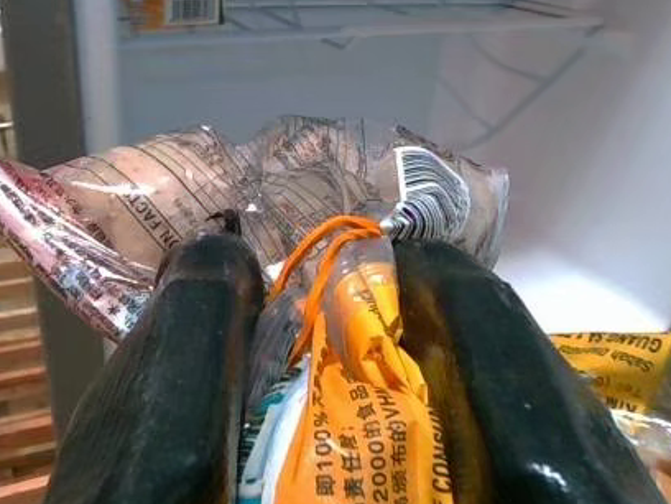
Query: Please tell me the depth of the orange label at pixel (369, 460) as seen from the camera.
Result: Somewhere near 7.7 cm.
Query: Tell me how far into the scene the spot at (477, 78) sits, measured from the camera.
Result: That's 53.5 cm.
Query: Which is nearest the camera out of the spot at (107, 191) and the spot at (622, 379)?
Result: Should be the spot at (622, 379).
